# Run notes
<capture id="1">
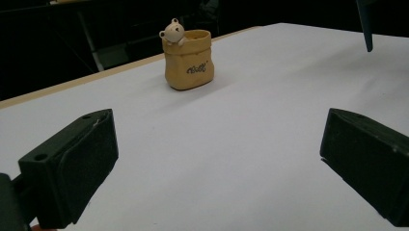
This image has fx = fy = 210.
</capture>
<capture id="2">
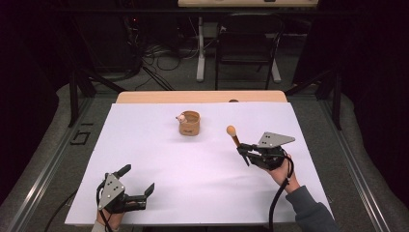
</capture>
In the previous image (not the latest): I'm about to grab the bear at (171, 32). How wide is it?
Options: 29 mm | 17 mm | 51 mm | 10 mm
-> 29 mm
